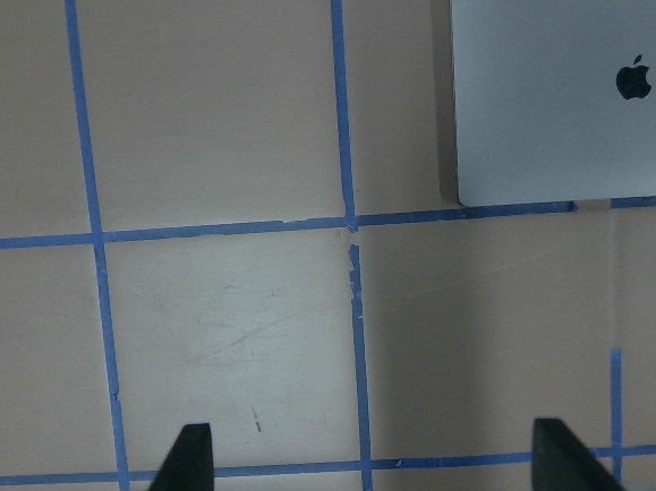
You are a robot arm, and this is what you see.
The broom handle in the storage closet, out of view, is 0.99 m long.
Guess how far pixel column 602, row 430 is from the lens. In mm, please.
Roughly 505 mm from the viewpoint.
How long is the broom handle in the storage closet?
0.99 m
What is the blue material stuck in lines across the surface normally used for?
Marking or masking areas
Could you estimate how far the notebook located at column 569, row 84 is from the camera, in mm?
462 mm, roughly.
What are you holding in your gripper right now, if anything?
Nothing, the gripper is empty
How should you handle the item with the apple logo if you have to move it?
Gently, keeping it flat and supported
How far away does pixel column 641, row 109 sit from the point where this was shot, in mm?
The depth is 462 mm.
